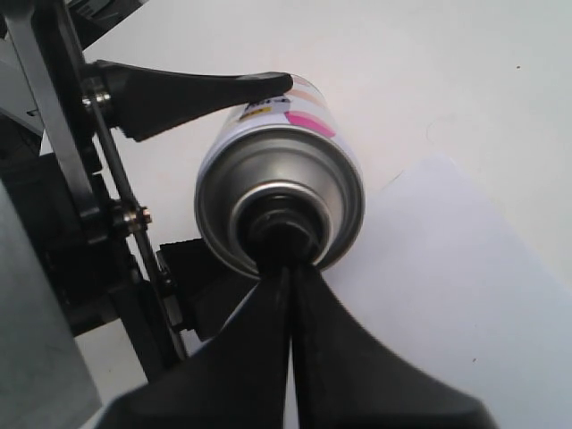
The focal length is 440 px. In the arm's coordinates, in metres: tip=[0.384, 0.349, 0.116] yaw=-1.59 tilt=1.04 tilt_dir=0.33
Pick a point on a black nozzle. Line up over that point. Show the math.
Black nozzle: at (284, 231)
Where the gripper would land: (419, 399)
Error right in the image ≈ 0.001 m
Error up in the image ≈ 0.025 m
Image right, in the arm's axes = (cos(yaw), sin(yaw)) = (cos(-1.59), sin(-1.59)) = (-0.019, -1.000)
Image up, in the arm's axes = (-sin(yaw), cos(yaw)) = (1.000, -0.019)
Move = error right * image right + error up * image up = 0.001 * (-0.019, -1.000) + 0.025 * (1.000, -0.019) = (0.025, -0.001) m
Target = tip + move = (0.384, 0.349) + (0.025, -0.001) = (0.409, 0.348) m
Length of the move = sqrt(0.025^2 + (-0.001)^2) = 0.025 m
Lined up before moving (within 0.02 m)? 0.025 >= 0.02, so no
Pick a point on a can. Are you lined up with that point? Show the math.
Can: at (281, 193)
Where the gripper would land: (419, 399)
Error right in the image ≈ 0.000 m
Error up in the image ≈ 0.037 m
Image right, in the arm's axes = (cos(yaw), sin(yaw)) = (cos(-1.59), sin(-1.59)) = (-0.019, -1.000)
Image up, in the arm's axes = (-sin(yaw), cos(yaw)) = (1.000, -0.019)
Move = error right * image right + error up * image up = 0.000 * (-0.019, -1.000) + 0.037 * (1.000, -0.019) = (0.037, -0.001) m
Target = tip + move = (0.384, 0.349) + (0.037, -0.001) = (0.421, 0.348) m
Length of the move = sqrt(0.037^2 + (-0.001)^2) = 0.037 m
Lined up (within 0.02 m)? 0.037 >= 0.02, so no
